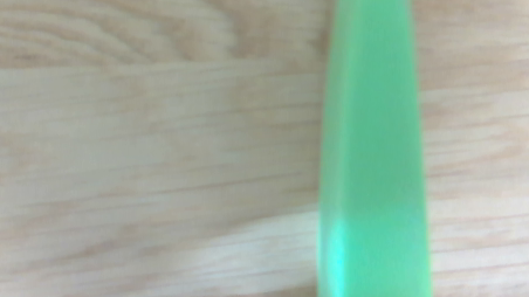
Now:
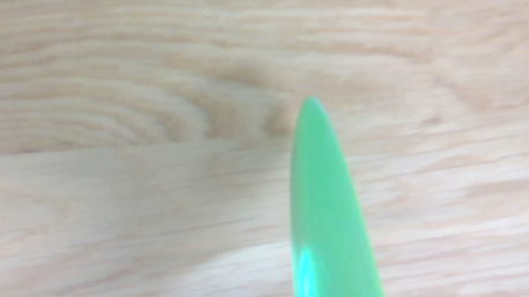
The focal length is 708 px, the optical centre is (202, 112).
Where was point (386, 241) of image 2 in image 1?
[489, 211]
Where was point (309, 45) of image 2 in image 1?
out of view
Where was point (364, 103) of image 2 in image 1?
[463, 11]
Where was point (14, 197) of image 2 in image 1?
out of view
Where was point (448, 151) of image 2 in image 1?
out of view
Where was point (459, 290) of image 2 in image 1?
out of view
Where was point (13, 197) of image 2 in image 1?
out of view
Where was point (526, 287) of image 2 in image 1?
out of view
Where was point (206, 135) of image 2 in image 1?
[232, 51]
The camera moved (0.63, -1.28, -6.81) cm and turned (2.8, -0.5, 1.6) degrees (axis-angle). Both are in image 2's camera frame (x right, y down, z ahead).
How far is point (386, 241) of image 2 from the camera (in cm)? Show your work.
Match in image 1: (489, 211)
Lens distortion: small
Without the rotation = (489, 211) rotated by (-2.8, 0.5, -1.6) degrees = (502, 239)
Parallax in x = 502 − 386 = 116 px
Pixels from centre = 502 − 202 = 300 px
Depth = (focal length × move right − pixels from centre × move ahead) / parallax = (708 × 0.63 − 300 × (-6.81)) / 116 = (446.04 − (-2043)) / 116 = 2489.04 / 116 = 21.5 cm
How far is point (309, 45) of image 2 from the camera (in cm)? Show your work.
Match in image 1: out of view, so can't triangulate
Estimated depth ≈ 22.5 cm
